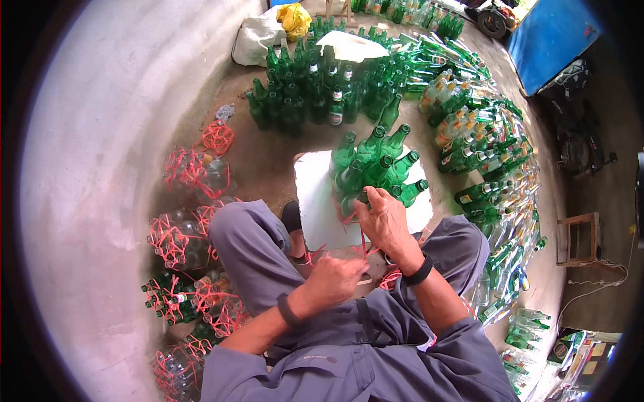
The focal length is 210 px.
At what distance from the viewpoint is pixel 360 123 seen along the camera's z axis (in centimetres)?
95.0

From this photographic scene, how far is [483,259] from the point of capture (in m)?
0.368

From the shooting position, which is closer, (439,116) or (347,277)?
(347,277)

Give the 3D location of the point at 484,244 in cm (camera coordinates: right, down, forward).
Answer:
(33.9, 9.8, 37.4)

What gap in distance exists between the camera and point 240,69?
960 millimetres

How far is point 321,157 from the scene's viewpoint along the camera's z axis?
2.266ft

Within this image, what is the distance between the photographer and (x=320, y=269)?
1.109 ft

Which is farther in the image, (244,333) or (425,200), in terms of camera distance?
(425,200)

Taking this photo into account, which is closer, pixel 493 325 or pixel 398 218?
pixel 398 218

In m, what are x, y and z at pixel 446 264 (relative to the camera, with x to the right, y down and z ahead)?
(0.247, 0.141, 0.401)

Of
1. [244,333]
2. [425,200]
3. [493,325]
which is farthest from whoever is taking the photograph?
[493,325]

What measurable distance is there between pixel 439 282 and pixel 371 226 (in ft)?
0.538

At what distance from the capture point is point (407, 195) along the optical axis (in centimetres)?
49.5

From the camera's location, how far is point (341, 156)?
0.521 m

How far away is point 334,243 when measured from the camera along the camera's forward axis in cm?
64.5

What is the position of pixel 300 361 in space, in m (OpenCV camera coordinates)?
(-0.051, 0.235, 0.232)

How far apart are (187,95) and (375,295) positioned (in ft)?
3.686

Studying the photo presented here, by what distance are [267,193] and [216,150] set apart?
356 millimetres

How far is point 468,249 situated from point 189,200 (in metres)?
1.021

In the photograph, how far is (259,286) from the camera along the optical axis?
14.58 inches

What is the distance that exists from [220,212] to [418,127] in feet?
3.255

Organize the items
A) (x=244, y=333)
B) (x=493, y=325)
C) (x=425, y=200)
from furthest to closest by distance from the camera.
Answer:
(x=493, y=325) → (x=425, y=200) → (x=244, y=333)

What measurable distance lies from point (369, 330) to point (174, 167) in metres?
0.804
